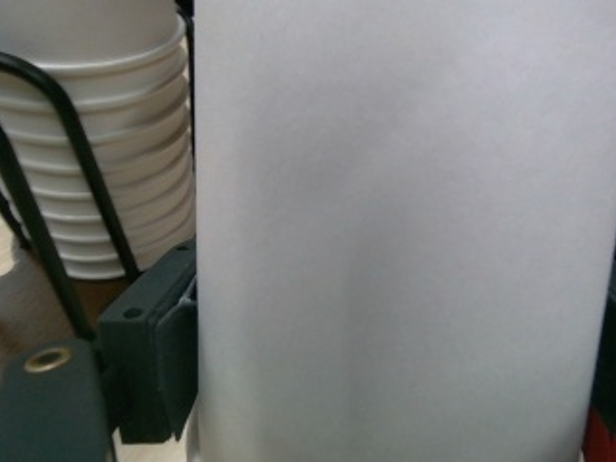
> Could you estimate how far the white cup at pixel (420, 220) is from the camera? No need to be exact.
~5 cm.
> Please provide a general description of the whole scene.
A plain, pale white surface fills most of the view at close range. To the left, a stack of nested white cups stands behind dark bars, with dark green mechanical parts in front of it. A small patch of red is visible at the lower right edge.
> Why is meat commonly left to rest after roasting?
Resting allows the juices to redistribute, so that less liquid is lost when the meat is carved.
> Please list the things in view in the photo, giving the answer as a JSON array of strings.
["stack of white cups", "large plain white object in the foreground", "black rack-like bars", "dark green gripper parts", "small red item partly in view"]
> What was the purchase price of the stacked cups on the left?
The price of the stacked cups cannot be determined from the photo.
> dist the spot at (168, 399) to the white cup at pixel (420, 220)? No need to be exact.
~5 cm.
